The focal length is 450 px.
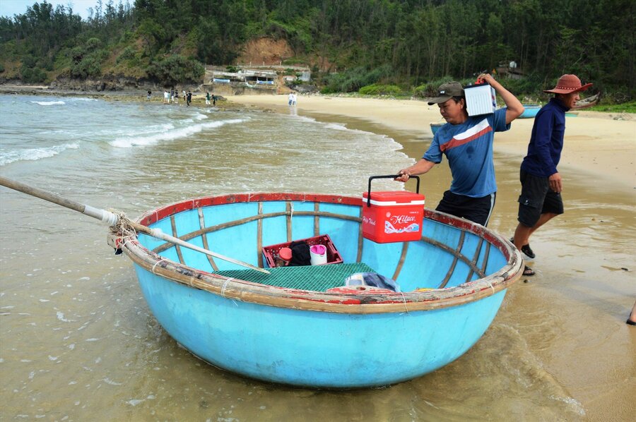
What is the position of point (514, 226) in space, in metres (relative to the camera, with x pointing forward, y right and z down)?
(6.38, 2.76, 0.22)

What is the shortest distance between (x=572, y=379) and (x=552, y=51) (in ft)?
165

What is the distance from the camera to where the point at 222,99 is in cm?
5294

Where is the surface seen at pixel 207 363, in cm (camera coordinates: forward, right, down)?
(317, -77, 107)

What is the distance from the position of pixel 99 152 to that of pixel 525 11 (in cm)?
4826

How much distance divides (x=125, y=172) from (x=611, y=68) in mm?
36745

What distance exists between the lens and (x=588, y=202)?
7.68 metres

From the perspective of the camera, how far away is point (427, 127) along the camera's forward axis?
2175 cm

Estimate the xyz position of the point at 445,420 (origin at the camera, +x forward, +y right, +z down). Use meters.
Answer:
(2.63, 0.74, 1.22)

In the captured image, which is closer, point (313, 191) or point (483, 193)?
point (483, 193)

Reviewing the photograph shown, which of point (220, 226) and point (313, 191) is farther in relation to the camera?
point (313, 191)

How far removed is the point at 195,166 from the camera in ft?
38.7

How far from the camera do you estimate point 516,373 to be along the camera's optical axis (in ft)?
10.2

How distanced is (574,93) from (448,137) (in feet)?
4.08

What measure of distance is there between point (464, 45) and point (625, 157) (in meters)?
51.7

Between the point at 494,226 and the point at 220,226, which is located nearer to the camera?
the point at 220,226

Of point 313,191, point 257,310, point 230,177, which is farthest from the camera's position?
point 230,177

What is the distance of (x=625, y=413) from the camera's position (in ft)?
8.70

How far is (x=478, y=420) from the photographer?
2.64 metres

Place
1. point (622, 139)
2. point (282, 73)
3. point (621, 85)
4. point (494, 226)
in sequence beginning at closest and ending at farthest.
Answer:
point (494, 226) → point (622, 139) → point (621, 85) → point (282, 73)

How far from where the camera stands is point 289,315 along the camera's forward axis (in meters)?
2.40

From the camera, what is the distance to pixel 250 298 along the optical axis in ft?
7.77

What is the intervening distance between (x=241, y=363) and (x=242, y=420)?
12.6 inches
